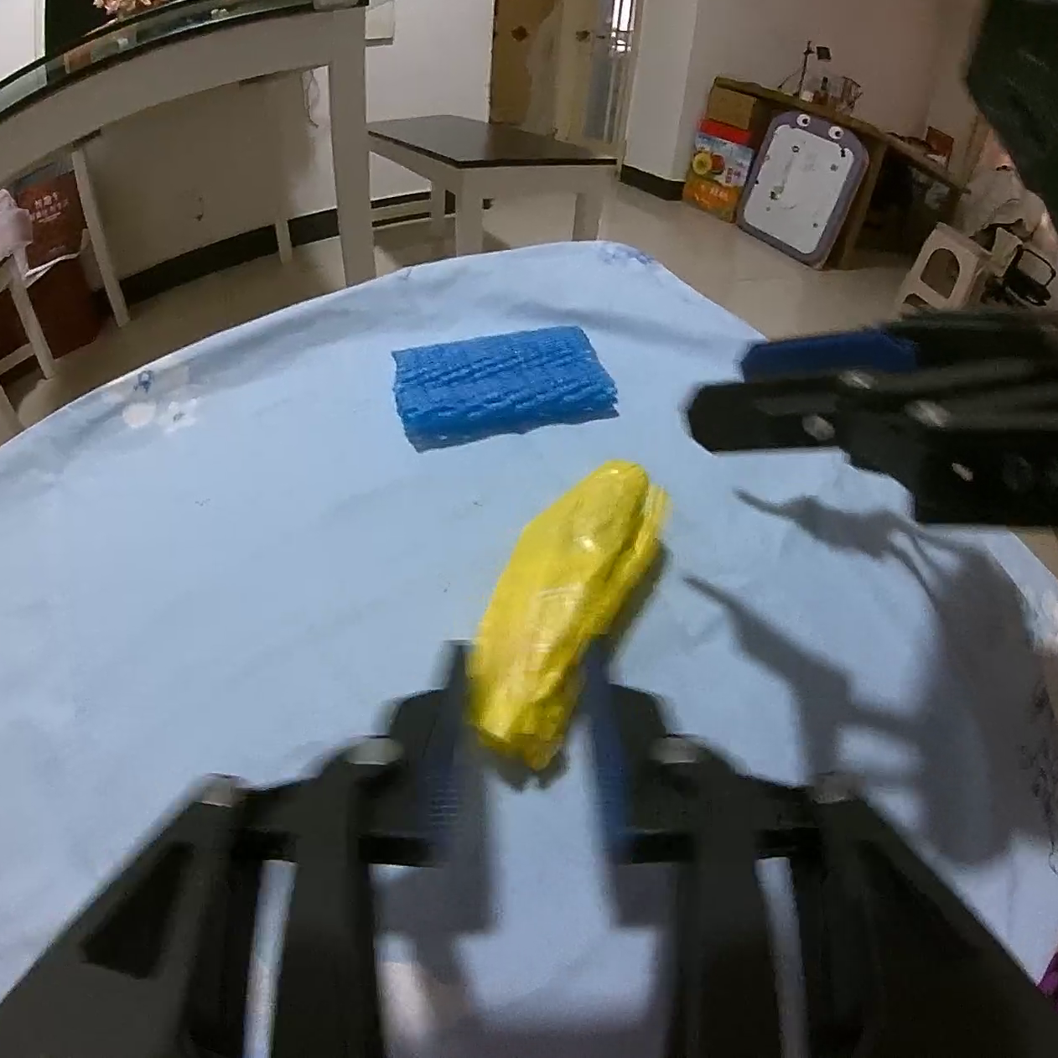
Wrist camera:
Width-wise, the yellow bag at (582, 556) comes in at 0.031 m.
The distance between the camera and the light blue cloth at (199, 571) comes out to 0.153 m.
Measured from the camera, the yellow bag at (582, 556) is 0.134 m away.
